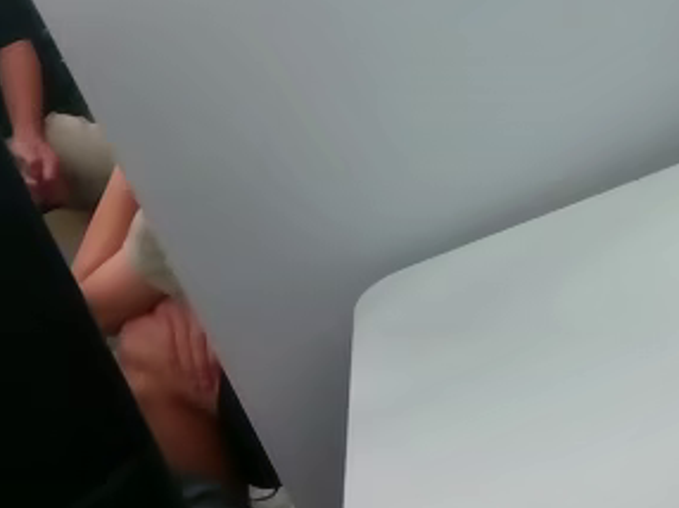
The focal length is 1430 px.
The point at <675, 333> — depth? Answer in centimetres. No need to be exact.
61 cm
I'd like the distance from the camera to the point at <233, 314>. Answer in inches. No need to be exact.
32 in
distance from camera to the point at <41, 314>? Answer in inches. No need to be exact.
26 in
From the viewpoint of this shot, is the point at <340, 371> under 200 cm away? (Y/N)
Y
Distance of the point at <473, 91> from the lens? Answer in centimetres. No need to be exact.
76 cm
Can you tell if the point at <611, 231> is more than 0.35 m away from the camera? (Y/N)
Y
